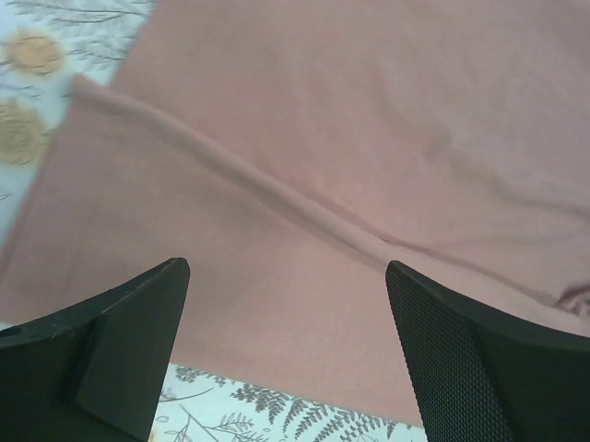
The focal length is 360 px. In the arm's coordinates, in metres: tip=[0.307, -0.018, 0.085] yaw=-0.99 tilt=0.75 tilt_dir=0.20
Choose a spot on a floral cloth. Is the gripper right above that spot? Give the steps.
Floral cloth: at (52, 39)
Spot straight below the gripper: (247, 233)
Gap right in the image: about -0.091 m
Gap up in the image: about 0.099 m
Image right, in the arm's axes = (cos(yaw), sin(yaw)) = (cos(-0.99), sin(-0.99)) = (0.549, -0.836)
Image up, in the arm's axes = (-sin(yaw), cos(yaw)) = (0.836, 0.549)
Move = gap right * image right + gap up * image up = -0.091 * (0.549, -0.836) + 0.099 * (0.836, 0.549) = (0.033, 0.130) m
Goal = tip + move = (0.307, -0.018) + (0.033, 0.130) = (0.340, 0.112) m
Length of the move = sqrt(0.033^2 + 0.130^2) = 0.134 m
Lined up (within 0.02 m)? 0.134 >= 0.02, so no
